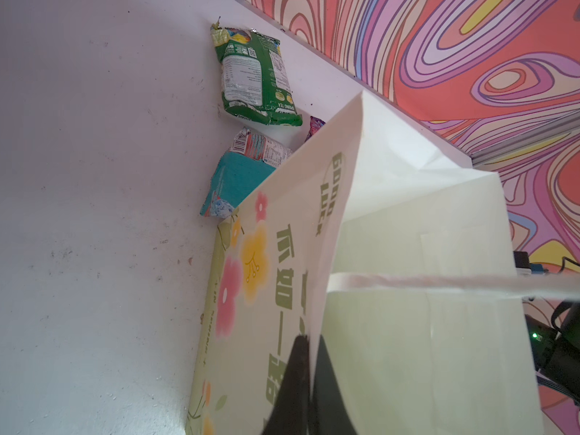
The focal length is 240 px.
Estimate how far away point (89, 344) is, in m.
0.226
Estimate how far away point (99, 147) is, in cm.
26.3
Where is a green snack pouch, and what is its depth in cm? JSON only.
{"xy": [257, 97], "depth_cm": 35.1}
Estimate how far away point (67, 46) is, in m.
0.267
